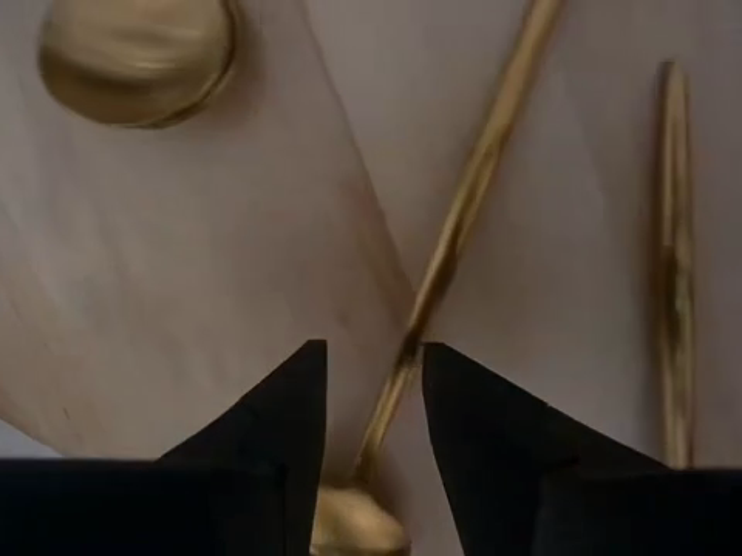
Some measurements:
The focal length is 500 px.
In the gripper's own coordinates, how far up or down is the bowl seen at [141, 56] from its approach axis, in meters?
0.064 meters up

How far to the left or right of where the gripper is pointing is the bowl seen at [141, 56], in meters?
0.048 meters left

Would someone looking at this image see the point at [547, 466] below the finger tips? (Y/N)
Y

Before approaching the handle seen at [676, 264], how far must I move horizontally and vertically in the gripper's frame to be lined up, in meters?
0.064 meters right / 0.022 meters up

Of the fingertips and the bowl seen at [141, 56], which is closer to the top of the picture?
the bowl seen at [141, 56]

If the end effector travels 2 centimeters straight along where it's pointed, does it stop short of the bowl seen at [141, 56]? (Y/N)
N

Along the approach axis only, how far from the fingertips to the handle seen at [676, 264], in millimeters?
approximately 8 millimeters

